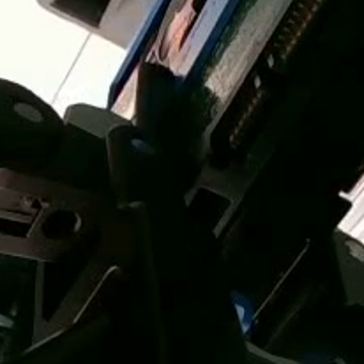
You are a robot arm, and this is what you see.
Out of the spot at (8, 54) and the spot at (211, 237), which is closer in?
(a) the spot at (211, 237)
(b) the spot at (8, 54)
a
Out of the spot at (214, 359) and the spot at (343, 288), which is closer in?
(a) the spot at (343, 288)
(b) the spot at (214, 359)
b
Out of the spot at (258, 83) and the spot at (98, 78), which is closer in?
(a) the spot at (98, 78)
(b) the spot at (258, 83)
b
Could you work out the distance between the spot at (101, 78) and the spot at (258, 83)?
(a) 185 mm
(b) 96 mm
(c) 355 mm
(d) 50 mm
c
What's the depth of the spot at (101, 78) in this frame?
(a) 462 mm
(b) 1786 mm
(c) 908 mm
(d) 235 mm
a
